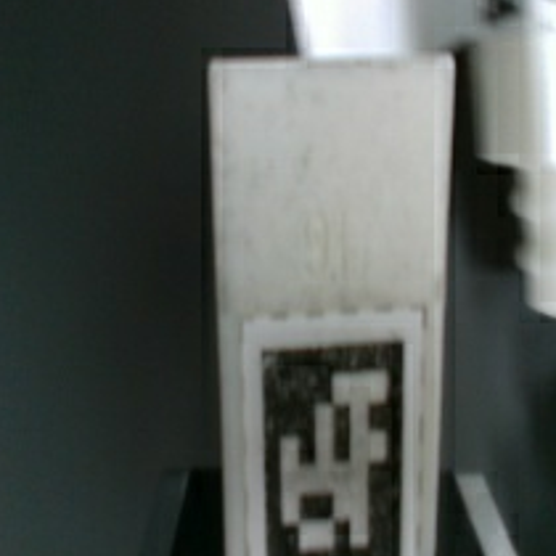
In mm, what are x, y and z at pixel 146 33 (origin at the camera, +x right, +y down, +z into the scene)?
(-39, -41, 125)

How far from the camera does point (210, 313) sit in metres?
0.134

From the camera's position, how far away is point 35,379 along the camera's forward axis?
0.134 m

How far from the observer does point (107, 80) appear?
0.412 feet

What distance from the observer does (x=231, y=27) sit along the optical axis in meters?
0.124

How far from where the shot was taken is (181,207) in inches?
5.12

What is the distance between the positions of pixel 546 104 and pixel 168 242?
0.114 meters

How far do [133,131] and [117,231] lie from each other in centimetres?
1.8

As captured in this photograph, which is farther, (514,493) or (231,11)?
(514,493)

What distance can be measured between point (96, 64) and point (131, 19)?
0.013m

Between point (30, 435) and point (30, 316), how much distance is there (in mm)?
22

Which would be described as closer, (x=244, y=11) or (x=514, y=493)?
(x=244, y=11)

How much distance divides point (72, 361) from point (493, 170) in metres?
0.138

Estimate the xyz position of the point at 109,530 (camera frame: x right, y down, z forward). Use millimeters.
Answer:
(-55, 47, 140)

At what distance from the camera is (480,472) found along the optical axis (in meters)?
0.143

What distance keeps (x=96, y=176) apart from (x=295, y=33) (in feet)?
0.212

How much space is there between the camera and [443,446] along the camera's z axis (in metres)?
0.141

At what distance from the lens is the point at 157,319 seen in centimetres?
13.4

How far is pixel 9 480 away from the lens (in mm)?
137

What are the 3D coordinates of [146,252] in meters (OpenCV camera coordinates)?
(-0.041, -0.004, 0.131)
